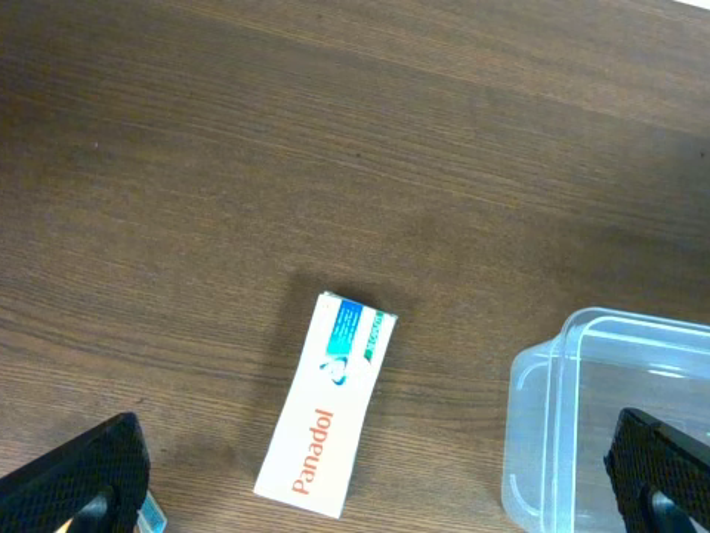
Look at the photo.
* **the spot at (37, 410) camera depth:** 29.8 centimetres.
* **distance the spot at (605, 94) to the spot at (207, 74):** 33.4 centimetres.
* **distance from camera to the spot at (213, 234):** 33.9 centimetres.
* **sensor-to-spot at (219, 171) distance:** 35.3 centimetres.
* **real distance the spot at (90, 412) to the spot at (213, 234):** 13.3 centimetres.
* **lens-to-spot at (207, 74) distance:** 37.6 centimetres.
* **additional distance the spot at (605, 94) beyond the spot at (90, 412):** 10.6 centimetres.
